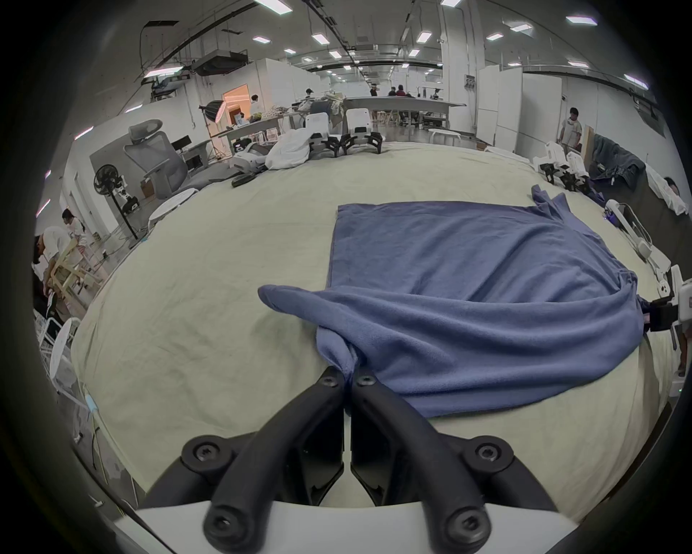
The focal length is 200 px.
In this image, which is closer: the point at x=514, y=210 or the point at x=376, y=293?
Options: the point at x=514, y=210 | the point at x=376, y=293

the point at x=376, y=293

Of the point at x=206, y=427 and the point at x=403, y=122, which sits deeper in the scene?
Options: the point at x=403, y=122 | the point at x=206, y=427

the point at x=403, y=122

The point at x=479, y=283 is how far from the camera?
Options: 38.3 centimetres | 18.5 centimetres

18.5 centimetres

What depth would a depth sensor at the camera report for the point at x=331, y=281?
Options: 22.0 centimetres | 5.0 centimetres | 10.5 centimetres | 46.2 centimetres

22.0 centimetres

The point at x=329, y=337 — depth?
Options: 13.7 centimetres | 24.9 centimetres

13.7 centimetres

